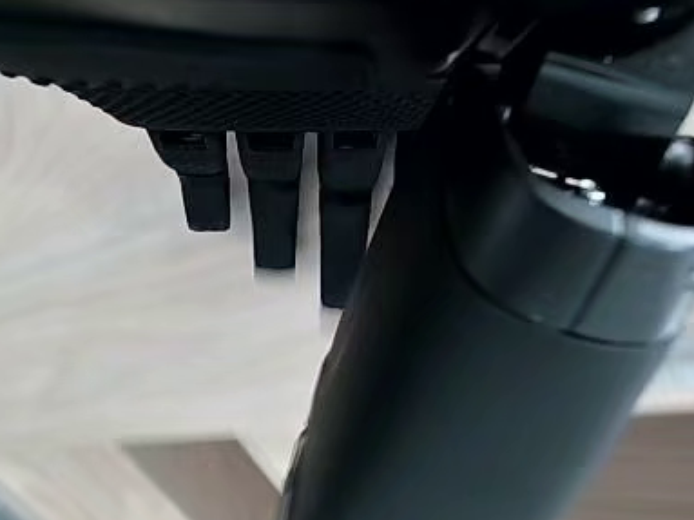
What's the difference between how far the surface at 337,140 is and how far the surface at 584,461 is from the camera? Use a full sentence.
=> The offset in depth of the surface at 337,140 relative to the surface at 584,461 is 4.7 centimetres.
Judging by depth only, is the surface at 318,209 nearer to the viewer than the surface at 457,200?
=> No.
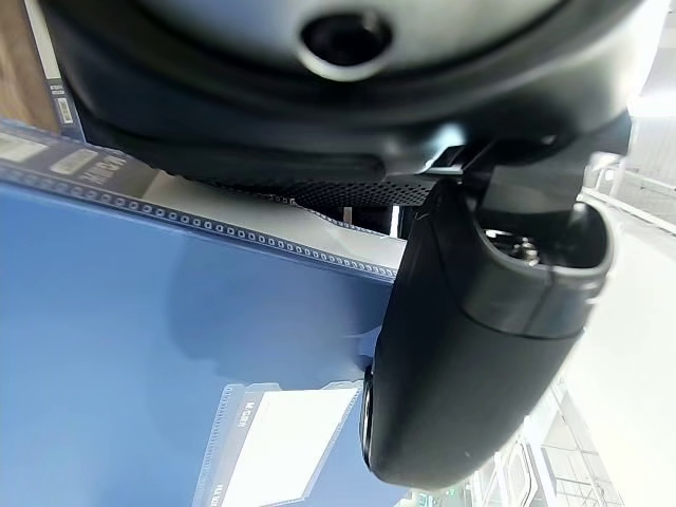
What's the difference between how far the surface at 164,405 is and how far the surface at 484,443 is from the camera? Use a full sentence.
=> The offset in depth of the surface at 164,405 relative to the surface at 484,443 is 3.4 centimetres.
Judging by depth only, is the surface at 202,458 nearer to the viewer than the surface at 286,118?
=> No.
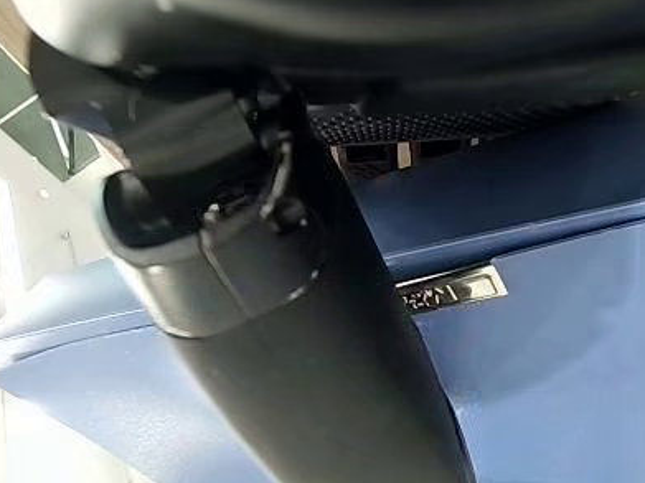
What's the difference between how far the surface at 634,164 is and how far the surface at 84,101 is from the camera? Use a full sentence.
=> The offset in depth of the surface at 634,164 relative to the surface at 84,101 is 2.9 centimetres.
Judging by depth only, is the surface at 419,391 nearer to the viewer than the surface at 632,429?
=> Yes.
